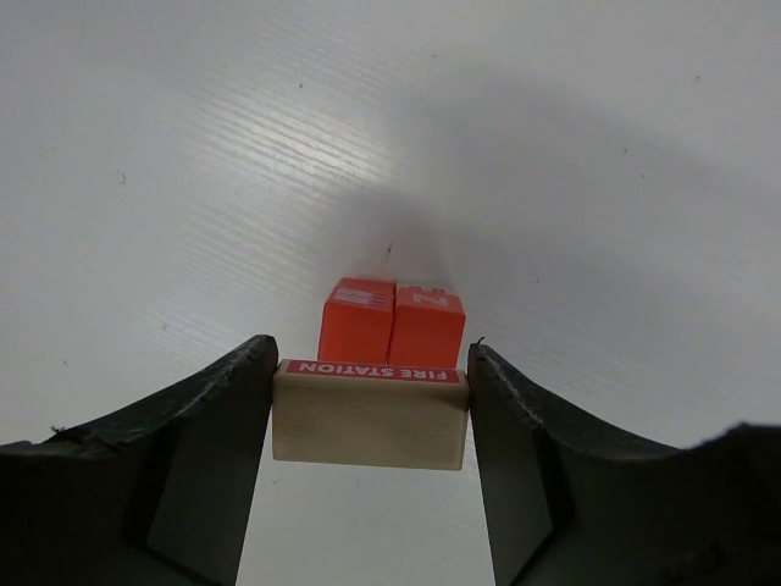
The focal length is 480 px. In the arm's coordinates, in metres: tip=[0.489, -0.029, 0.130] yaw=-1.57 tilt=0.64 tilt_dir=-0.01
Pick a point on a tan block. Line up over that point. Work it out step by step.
Tan block: pixel (339, 414)
Where the gripper would land: (376, 305)
Gap right in the picture ≈ -0.009 m
Gap up in the picture ≈ -0.016 m
Picture right, in the arm's axes = (cos(yaw), sin(yaw)) = (cos(-1.57), sin(-1.57)) = (0.001, -1.000)
Picture up, in the arm's axes = (-sin(yaw), cos(yaw)) = (1.000, 0.001)
Move = gap right * picture right + gap up * picture up = -0.009 * (0.001, -1.000) + (-0.016) * (1.000, 0.001) = (-0.016, 0.009) m
Target = tip + move = (0.489, -0.029) + (-0.016, 0.009) = (0.473, -0.020) m
Distance to move = sqrt((-0.016)^2 + 0.009^2) = 0.018 m
Lined up to begin with (within 0.02 m)? 0.018 < 0.02, so yes
